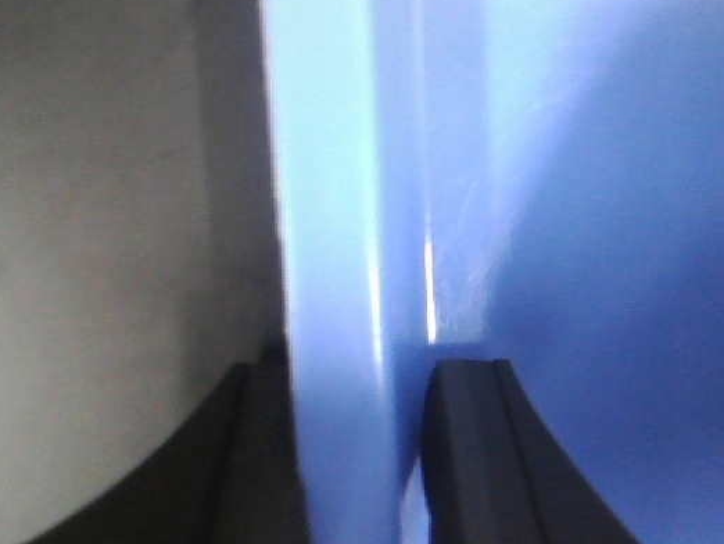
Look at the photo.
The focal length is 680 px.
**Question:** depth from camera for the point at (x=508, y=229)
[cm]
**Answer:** Depth: 12.7 cm.

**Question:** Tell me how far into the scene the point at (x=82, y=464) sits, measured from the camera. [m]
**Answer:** The camera is 0.141 m from the point at (x=82, y=464).

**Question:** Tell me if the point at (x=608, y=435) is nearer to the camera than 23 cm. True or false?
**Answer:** true

